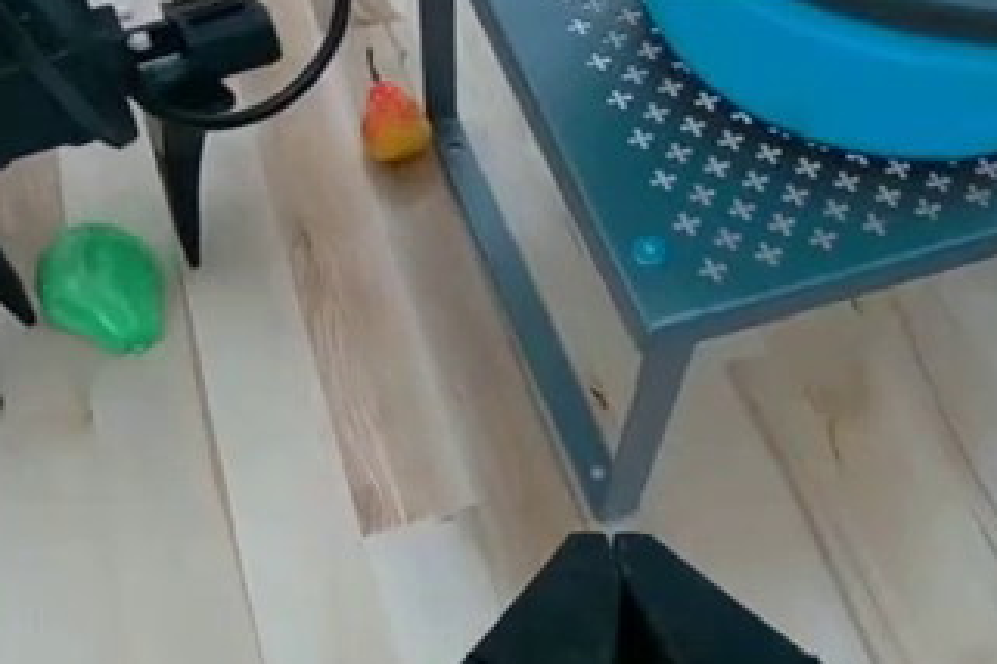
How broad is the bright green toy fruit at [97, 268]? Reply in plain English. Approximately 4.7 centimetres.
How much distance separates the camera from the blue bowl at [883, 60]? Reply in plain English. It's 22.2 centimetres away.
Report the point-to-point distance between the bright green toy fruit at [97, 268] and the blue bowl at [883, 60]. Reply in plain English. Roughly 30.1 centimetres.
